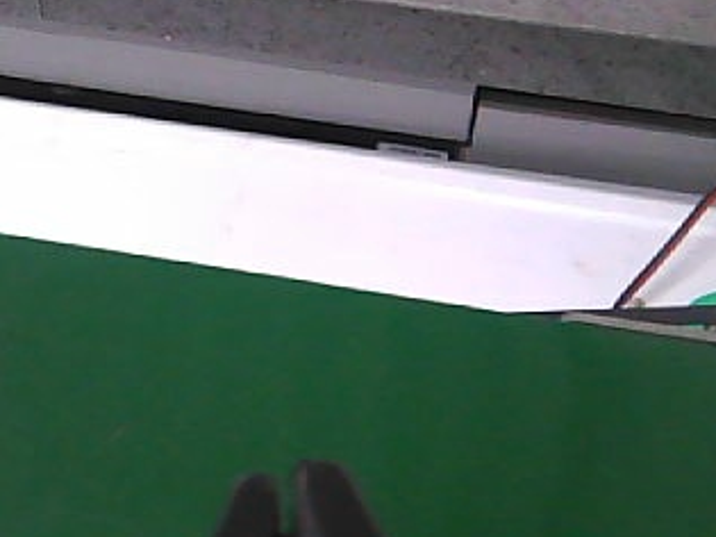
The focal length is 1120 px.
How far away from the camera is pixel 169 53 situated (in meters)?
0.59

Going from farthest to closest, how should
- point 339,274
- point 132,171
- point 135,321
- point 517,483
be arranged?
point 132,171, point 339,274, point 135,321, point 517,483

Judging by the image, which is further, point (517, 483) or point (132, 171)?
point (132, 171)

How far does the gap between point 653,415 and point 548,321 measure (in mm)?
51

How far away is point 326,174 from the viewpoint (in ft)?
1.92

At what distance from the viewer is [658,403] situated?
1.277 feet

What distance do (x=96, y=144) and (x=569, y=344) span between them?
0.30m

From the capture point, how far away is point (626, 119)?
22.95 inches

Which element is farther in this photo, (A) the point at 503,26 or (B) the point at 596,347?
(A) the point at 503,26

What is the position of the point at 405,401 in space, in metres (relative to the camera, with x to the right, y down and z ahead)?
(0.016, 0.045, 0.381)

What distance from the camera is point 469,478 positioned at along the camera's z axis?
14.13 inches

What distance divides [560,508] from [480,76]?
0.26 meters

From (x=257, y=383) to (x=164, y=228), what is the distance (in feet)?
0.60

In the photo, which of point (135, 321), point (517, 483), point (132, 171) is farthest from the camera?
point (132, 171)

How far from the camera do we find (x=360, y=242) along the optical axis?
21.59 inches

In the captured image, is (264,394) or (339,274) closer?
(264,394)

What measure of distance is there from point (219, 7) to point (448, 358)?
0.24m

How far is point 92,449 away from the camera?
1.160ft

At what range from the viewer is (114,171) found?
57.3 centimetres

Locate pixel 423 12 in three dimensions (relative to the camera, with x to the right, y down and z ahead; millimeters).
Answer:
(31, -122, 535)

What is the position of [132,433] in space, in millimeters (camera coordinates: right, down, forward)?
(-73, 53, 360)

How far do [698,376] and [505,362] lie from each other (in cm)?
6.6

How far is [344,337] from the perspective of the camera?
39.9 cm
